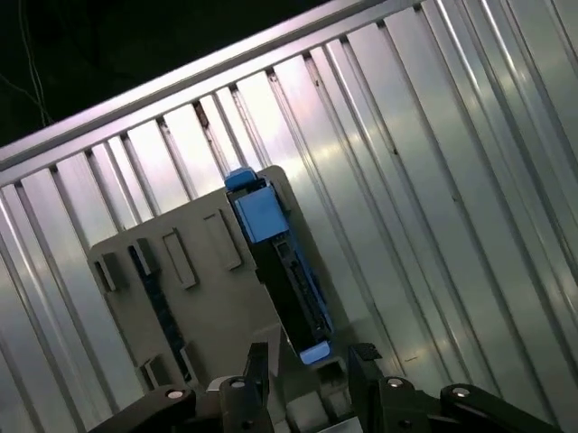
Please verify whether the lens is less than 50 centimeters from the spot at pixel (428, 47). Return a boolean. true
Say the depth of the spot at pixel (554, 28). 35.2 centimeters
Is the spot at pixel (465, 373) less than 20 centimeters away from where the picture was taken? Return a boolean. false
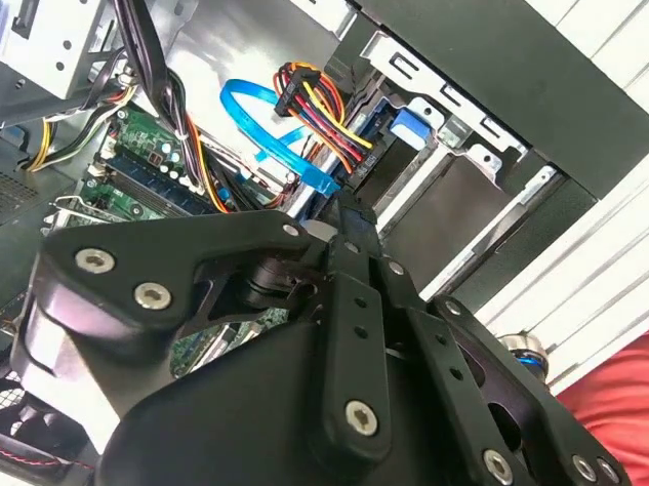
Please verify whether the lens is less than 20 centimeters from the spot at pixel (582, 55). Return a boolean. true
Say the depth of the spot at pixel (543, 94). 16.1 centimeters
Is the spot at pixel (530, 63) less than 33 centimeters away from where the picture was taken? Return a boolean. true
